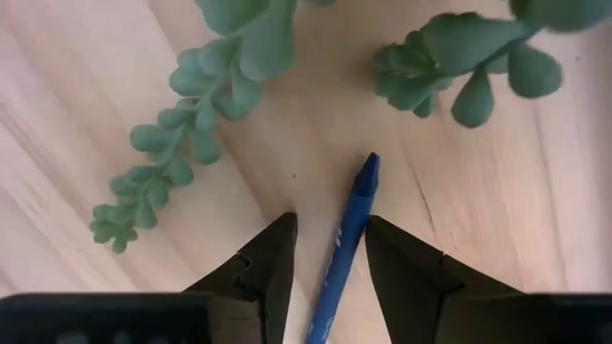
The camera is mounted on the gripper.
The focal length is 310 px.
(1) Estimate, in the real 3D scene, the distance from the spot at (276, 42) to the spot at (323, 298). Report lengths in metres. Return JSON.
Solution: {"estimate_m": 0.083}
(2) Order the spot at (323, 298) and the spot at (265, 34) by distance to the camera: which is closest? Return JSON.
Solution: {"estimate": "spot at (265, 34)"}
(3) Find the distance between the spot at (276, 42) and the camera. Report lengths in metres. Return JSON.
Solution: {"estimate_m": 0.074}
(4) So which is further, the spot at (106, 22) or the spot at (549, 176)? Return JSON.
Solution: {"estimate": "spot at (549, 176)"}
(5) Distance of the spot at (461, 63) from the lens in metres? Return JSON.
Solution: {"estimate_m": 0.066}
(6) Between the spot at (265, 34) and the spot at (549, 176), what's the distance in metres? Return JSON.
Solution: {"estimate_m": 0.097}
